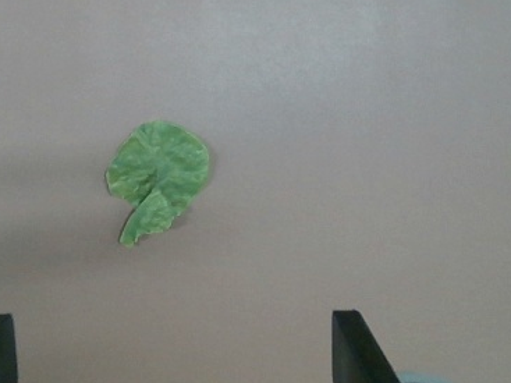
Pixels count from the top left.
<question>Given the gripper's current pointing direction, how far ahead of the fingertips is the leaf located at (159,169)? (in centimetres) Answer in a sentence.</question>
<answer>To be level with the leaf located at (159,169), the gripper must still advance 44.4 cm.</answer>
<question>Relative to my gripper, is the leaf located at (159,169) on the left or the right? Answer in a sentence.</question>
<answer>From the hand's current position, the leaf located at (159,169) is to the left.</answer>
